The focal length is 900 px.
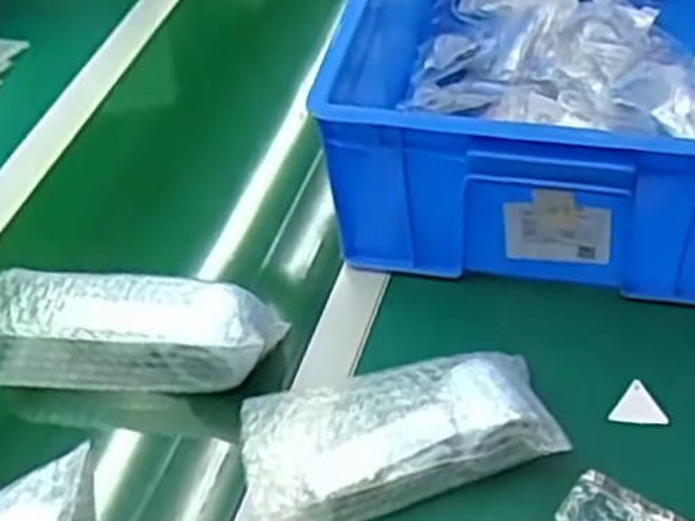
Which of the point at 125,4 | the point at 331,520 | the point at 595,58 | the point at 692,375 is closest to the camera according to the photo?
the point at 331,520

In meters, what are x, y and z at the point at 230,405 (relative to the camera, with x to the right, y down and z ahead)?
(-0.089, 0.112, 0.699)

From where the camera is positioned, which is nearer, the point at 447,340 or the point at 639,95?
the point at 447,340

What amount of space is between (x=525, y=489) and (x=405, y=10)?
0.539m

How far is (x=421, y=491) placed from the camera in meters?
0.579

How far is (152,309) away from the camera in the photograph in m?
0.668

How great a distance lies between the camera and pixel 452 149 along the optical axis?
616 mm

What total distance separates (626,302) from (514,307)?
3.47 inches

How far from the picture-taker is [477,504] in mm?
590

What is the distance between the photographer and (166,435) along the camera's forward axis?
2.410 feet

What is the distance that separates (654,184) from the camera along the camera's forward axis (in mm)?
602

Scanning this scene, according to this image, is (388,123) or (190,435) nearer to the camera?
(388,123)

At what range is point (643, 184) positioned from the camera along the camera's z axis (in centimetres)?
60.6

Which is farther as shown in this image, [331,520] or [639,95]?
[639,95]

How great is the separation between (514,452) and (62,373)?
0.335 metres

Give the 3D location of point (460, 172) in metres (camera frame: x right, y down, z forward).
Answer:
(0.080, -0.062, 0.630)

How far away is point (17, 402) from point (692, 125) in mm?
600

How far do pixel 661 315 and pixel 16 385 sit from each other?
1.607 ft

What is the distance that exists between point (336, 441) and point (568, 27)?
18.62 inches

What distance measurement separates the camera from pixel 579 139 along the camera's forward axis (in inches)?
23.23

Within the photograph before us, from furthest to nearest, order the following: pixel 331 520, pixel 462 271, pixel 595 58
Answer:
1. pixel 595 58
2. pixel 462 271
3. pixel 331 520

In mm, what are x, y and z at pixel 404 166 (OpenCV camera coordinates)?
(41, -67, 647)

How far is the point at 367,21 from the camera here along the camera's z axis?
942mm
